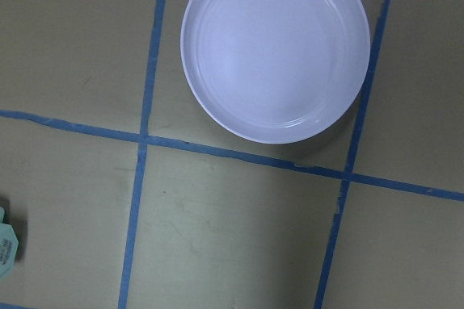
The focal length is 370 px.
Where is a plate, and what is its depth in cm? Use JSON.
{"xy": [276, 68], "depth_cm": 42.0}
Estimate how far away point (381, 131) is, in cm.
44.0
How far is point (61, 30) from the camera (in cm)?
41.2
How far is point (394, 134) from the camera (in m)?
0.44
